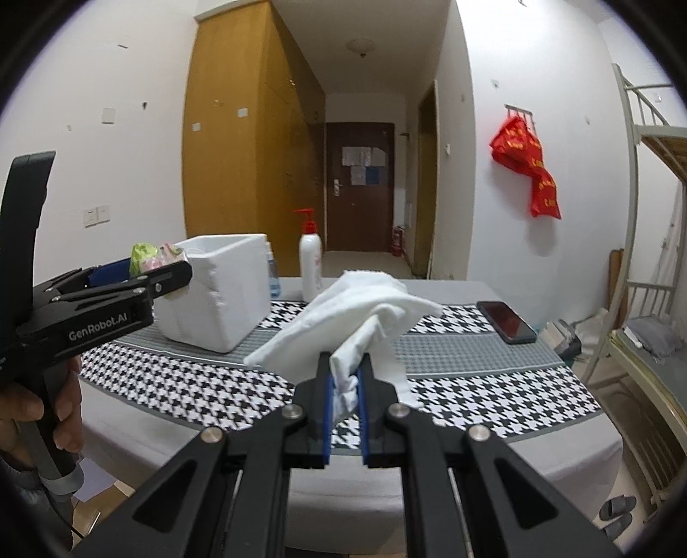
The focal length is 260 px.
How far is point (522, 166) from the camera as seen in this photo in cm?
108.7

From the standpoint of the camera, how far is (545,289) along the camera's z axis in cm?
140.2

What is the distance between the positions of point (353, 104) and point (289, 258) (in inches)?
111.49

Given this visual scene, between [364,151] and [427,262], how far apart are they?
1.990 m

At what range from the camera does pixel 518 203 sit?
4.052ft

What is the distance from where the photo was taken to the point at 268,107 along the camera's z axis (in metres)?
1.420

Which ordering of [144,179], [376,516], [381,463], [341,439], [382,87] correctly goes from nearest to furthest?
[381,463]
[376,516]
[341,439]
[144,179]
[382,87]

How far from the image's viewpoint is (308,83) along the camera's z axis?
2.243 m

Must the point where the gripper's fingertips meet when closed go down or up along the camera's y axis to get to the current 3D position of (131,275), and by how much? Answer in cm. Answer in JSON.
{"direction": "up", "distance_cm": 5.1}

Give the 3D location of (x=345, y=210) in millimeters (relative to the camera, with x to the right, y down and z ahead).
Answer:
(15, -1256, 3940)

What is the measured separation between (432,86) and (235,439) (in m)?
2.654

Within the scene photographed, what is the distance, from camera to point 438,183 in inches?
78.56

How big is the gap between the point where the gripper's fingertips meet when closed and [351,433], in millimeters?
175

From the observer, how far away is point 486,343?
41.0cm

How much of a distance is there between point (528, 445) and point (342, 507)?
214mm

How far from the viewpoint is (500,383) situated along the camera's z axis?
31.3cm

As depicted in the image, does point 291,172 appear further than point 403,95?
No

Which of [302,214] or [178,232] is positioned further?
[302,214]

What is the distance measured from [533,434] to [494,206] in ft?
4.554

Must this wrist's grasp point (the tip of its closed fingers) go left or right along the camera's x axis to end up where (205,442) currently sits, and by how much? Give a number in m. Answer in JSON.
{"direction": "left", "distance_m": 0.039}

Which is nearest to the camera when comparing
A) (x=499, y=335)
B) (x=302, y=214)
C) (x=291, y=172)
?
(x=499, y=335)

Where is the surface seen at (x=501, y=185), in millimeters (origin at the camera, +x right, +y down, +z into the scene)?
(897, -609, 1212)

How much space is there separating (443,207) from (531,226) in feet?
2.528

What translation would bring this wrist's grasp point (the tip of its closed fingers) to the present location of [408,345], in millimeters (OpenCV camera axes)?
(104, 51, 288)

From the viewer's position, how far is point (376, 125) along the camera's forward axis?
3391 millimetres

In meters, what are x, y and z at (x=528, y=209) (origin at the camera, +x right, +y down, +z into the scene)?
(1.106, -0.498, 1.235)

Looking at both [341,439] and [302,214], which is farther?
[302,214]
